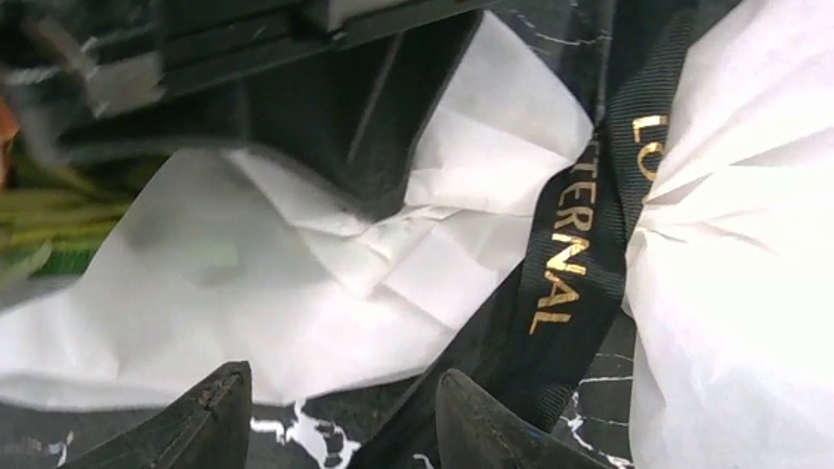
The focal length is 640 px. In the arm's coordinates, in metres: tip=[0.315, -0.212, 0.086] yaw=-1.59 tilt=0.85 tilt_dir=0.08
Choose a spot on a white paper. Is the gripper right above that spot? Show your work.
White paper: at (808, 252)
Where the gripper would land: (356, 359)
Gap right in the picture ≈ 0.116 m
Gap up in the picture ≈ 0.031 m
Picture right, in the arm's axes = (cos(yaw), sin(yaw)) = (cos(-1.59), sin(-1.59)) = (-0.019, -1.000)
Picture up, in the arm's axes = (-sin(yaw), cos(yaw)) = (1.000, -0.019)
Move = gap right * picture right + gap up * picture up = 0.116 * (-0.019, -1.000) + 0.031 * (1.000, -0.019) = (0.029, -0.117) m
Goal = tip + move = (0.315, -0.212) + (0.029, -0.117) = (0.344, -0.329) m
Distance to move = sqrt(0.029^2 + (-0.117)^2) = 0.121 m
Lined up (within 0.02 m)? 0.121 >= 0.02, so no
